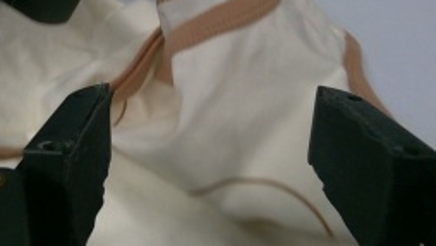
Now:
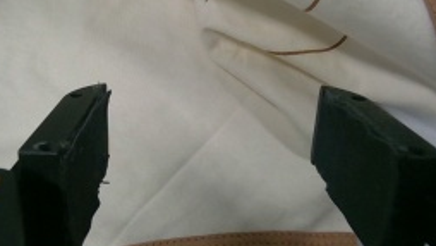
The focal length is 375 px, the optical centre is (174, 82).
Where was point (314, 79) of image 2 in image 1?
hidden
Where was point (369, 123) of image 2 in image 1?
on the gripper
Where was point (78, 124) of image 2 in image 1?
on the gripper
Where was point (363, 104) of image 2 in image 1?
on the gripper
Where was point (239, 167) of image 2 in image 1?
out of view
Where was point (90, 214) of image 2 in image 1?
on the gripper
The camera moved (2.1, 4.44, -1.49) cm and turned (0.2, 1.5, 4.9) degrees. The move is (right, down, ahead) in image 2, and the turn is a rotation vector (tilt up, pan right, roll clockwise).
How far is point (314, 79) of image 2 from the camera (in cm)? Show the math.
Same point in image 1: hidden, so can't triangulate
Estimated depth ≈ 16.5 cm
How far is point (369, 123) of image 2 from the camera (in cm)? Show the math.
Same point in image 1: it moves with the camera, so can't triangulate
Estimated depth ≈ 7.7 cm
